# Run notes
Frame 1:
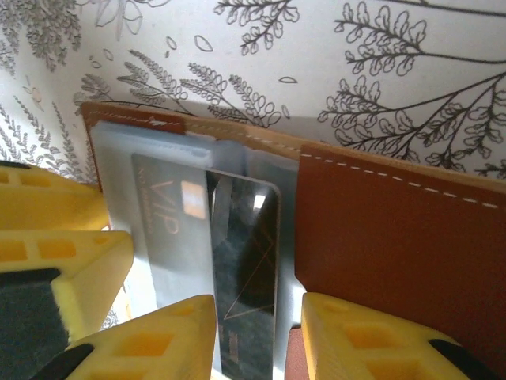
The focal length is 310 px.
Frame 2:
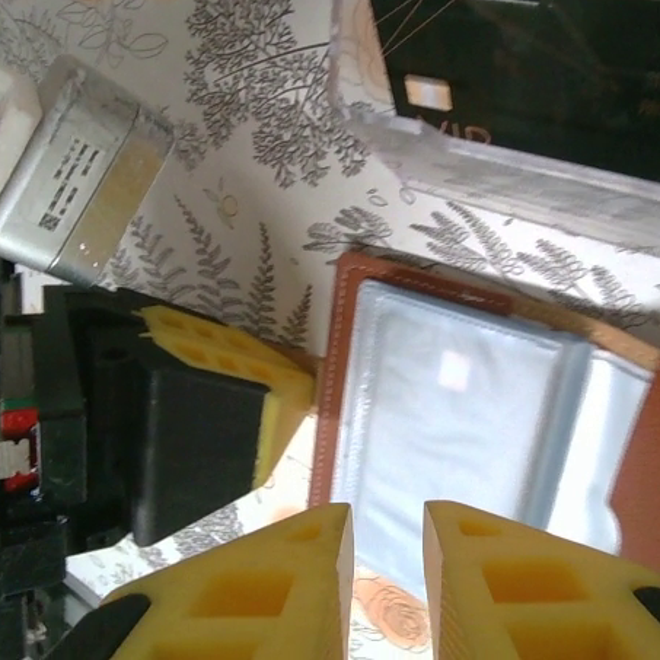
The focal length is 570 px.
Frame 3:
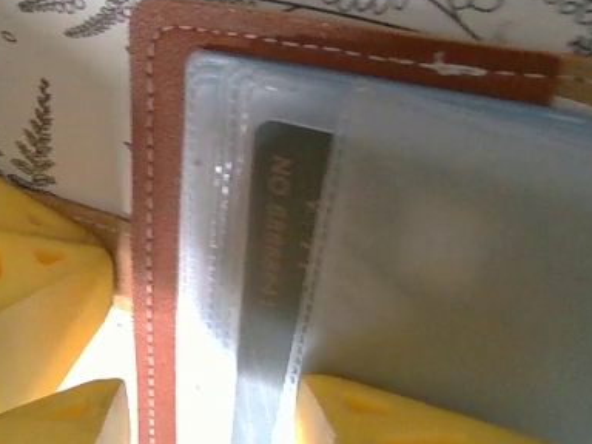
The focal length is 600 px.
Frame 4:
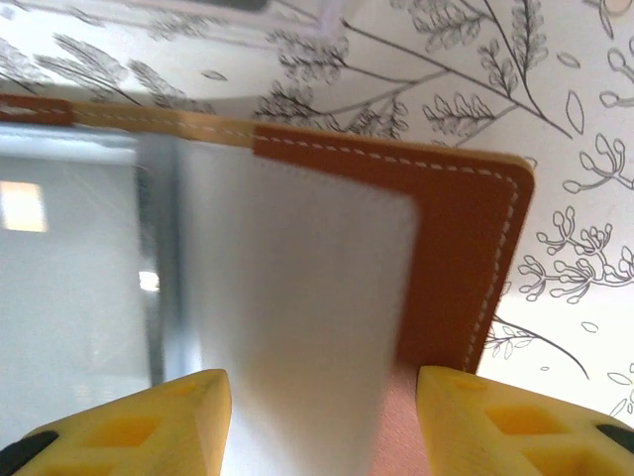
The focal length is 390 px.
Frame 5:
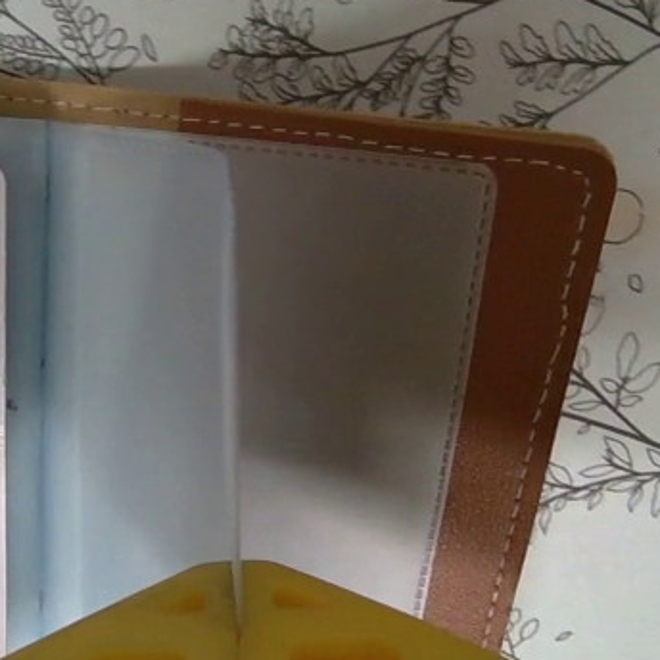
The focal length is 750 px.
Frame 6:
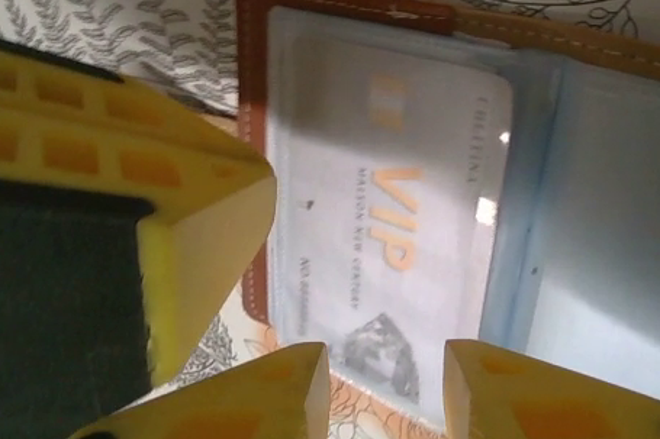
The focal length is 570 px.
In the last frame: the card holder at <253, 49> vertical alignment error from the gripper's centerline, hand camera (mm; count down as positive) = -34
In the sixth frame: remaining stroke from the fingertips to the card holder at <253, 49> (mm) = 71
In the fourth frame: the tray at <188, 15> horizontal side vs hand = left
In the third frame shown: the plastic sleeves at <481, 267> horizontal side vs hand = right
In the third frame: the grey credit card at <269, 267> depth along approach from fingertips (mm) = 11
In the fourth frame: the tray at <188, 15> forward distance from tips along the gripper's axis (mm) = 28
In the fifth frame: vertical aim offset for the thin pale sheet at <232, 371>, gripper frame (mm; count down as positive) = -16
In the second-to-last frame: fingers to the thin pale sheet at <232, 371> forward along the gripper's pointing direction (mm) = 29
